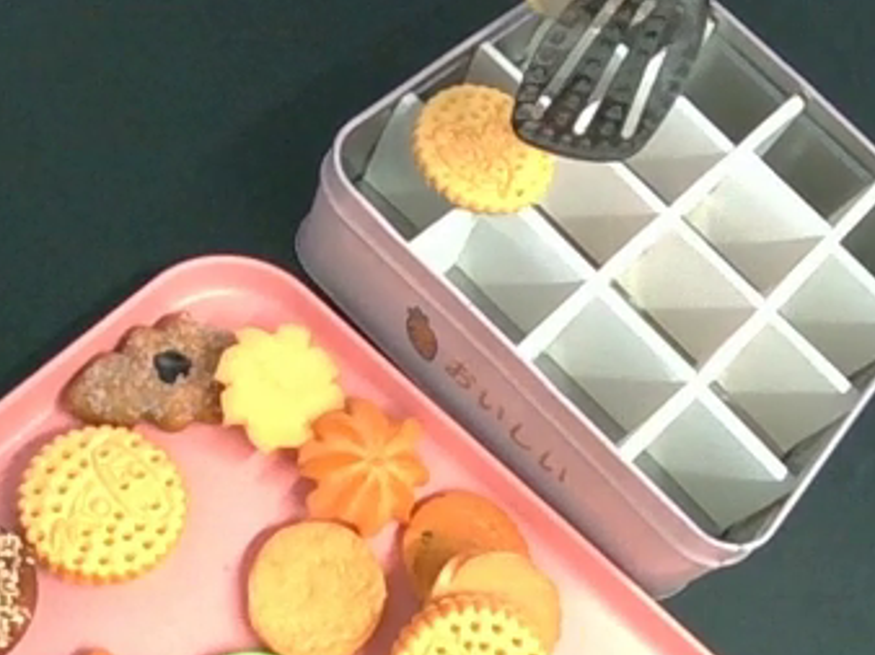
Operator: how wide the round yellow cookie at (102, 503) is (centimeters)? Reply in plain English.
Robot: From the image, the width of the round yellow cookie at (102, 503) is estimated at 4.6 cm.
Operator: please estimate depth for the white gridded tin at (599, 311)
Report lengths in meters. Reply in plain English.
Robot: From the viewpoint of this photo, the white gridded tin at (599, 311) is 0.368 m away.
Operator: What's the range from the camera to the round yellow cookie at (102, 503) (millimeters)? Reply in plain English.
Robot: The range from the camera to the round yellow cookie at (102, 503) is 321 mm.
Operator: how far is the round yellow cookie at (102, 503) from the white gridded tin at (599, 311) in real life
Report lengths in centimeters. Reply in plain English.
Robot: A straight line from the white gridded tin at (599, 311) to the round yellow cookie at (102, 503) would be 16.5 cm long.
